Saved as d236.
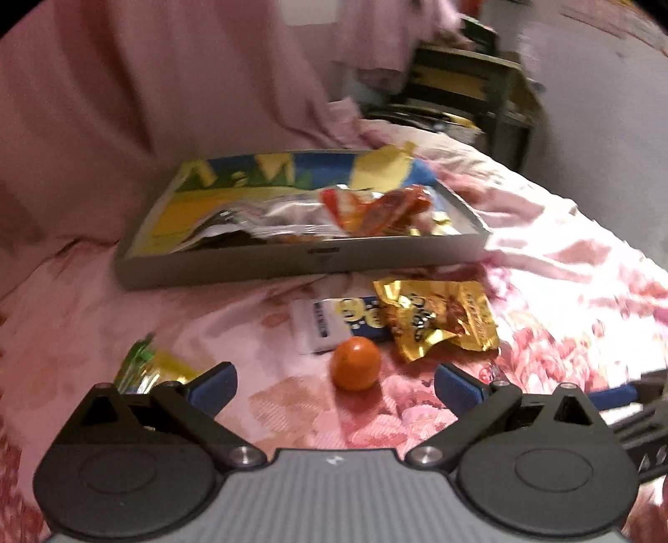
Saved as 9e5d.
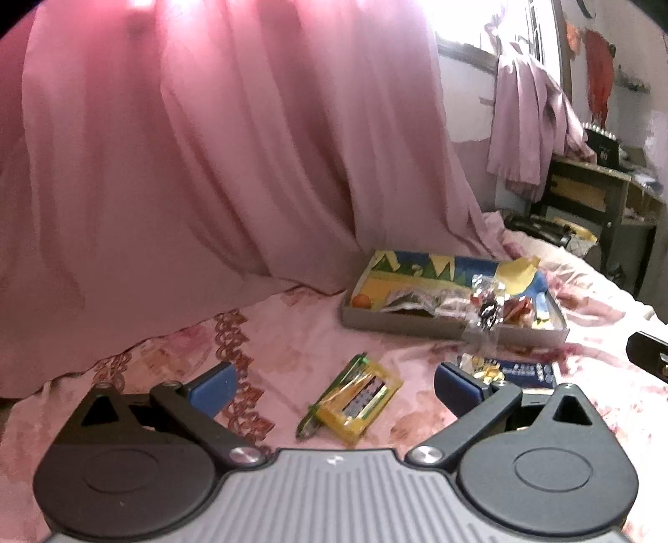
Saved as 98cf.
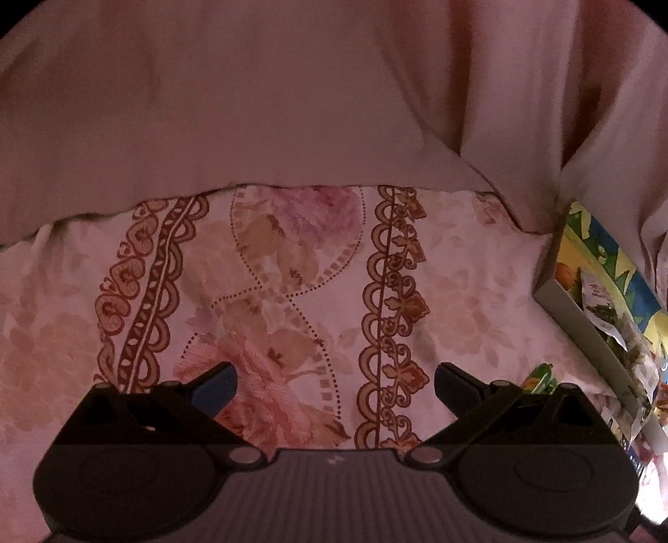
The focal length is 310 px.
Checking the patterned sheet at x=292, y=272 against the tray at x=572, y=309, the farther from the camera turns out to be the tray.
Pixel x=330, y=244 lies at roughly 0.227 m from the camera.
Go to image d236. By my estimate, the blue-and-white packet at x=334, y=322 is 0.220 m from the camera.
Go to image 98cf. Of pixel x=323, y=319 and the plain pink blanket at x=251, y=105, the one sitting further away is the plain pink blanket at x=251, y=105.
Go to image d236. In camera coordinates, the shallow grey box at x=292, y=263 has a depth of 0.253 m.
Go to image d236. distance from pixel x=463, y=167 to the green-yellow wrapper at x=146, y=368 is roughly 0.483 m
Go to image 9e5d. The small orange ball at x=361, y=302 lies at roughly 0.485 m from the camera.
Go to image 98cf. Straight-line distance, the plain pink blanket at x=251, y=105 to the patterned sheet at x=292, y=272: 0.169 m.
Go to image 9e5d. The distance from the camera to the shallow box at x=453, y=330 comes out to 0.411 m.
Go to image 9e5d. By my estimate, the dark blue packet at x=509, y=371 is 0.351 m from the camera.
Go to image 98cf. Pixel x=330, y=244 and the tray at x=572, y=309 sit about 0.249 m from each other.
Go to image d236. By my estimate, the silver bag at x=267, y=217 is 0.206 m from the camera.
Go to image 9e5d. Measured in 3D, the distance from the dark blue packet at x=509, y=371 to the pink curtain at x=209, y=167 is 0.541 m.
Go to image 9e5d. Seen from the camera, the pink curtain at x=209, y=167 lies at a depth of 0.448 m.
